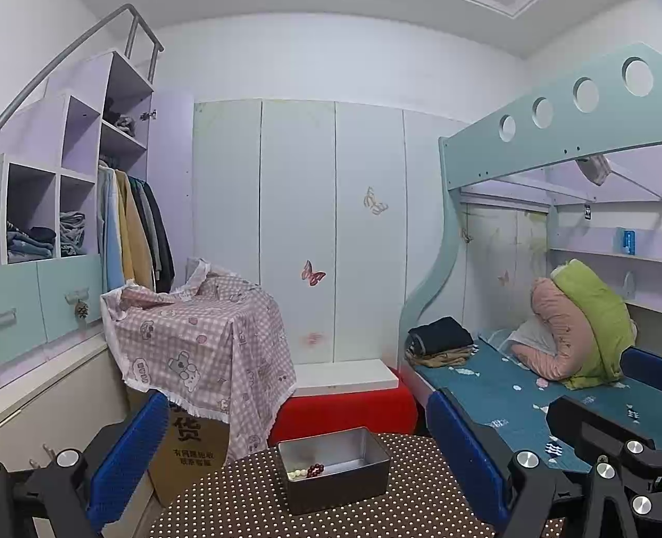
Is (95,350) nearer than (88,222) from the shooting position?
Yes

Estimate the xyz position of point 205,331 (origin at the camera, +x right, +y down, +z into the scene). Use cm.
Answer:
(-37.3, 18.4, 90.0)

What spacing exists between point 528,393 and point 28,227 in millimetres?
2052

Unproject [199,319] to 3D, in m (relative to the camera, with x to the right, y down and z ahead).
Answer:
(-0.401, 0.149, 0.919)

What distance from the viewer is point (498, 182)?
179.2 cm

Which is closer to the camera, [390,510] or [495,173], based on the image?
[390,510]

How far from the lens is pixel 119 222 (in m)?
1.035

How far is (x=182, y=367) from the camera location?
89.1 cm

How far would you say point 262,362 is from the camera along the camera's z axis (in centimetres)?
113.8

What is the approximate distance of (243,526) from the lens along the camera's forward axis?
304mm

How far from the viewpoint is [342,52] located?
1654 millimetres

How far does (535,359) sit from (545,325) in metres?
0.187

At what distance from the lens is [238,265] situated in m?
1.648

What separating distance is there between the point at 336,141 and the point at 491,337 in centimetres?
148.4

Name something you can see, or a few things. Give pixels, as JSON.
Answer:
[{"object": "dark red beads", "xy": [315, 469]}]

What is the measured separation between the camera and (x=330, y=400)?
1.409m

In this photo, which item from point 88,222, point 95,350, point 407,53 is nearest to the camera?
point 95,350

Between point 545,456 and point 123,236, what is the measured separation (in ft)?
5.535
